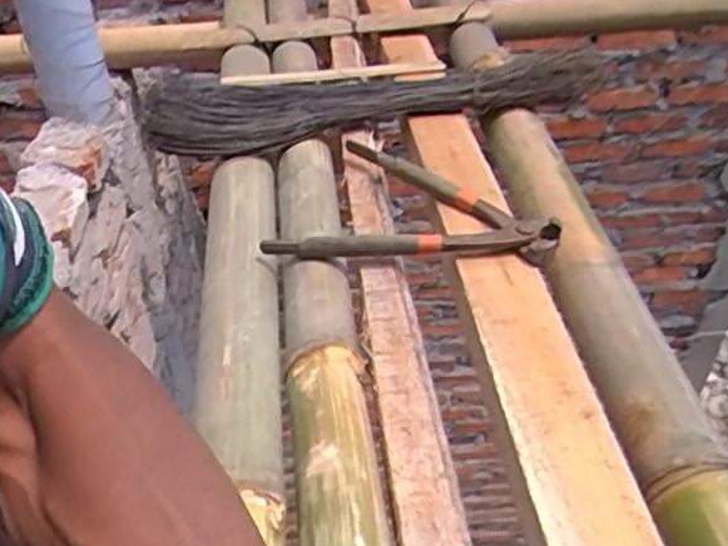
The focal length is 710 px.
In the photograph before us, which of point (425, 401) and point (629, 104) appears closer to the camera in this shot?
point (425, 401)

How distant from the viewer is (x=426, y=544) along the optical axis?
0.362 metres

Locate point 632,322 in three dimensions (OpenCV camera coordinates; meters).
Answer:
(0.178, 0.033, 0.473)

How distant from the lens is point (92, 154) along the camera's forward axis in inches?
36.94

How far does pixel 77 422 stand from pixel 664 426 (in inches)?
12.72

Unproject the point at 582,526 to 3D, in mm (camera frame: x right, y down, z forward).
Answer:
(111, 129, 361)

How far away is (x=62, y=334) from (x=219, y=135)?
380mm

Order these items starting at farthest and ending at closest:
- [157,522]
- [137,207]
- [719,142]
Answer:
[719,142]
[137,207]
[157,522]

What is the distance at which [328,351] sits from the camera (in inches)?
18.14

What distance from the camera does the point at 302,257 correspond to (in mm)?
541

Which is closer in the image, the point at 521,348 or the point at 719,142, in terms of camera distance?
the point at 521,348

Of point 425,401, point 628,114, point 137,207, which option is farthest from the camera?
point 628,114

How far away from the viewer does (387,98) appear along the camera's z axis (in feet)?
2.234

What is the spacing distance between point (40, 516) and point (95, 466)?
30mm

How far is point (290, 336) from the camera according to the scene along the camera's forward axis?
1.596 feet

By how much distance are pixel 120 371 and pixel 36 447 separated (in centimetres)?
4.3

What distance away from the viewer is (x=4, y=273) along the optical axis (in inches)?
10.58

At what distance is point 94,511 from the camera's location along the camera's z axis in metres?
0.263

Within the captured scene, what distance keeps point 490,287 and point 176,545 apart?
0.980ft

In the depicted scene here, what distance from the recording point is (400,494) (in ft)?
1.269

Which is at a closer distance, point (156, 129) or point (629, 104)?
point (156, 129)

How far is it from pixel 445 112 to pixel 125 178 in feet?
1.792

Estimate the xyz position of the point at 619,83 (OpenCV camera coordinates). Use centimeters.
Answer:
(51.6, -38.3, 143.6)
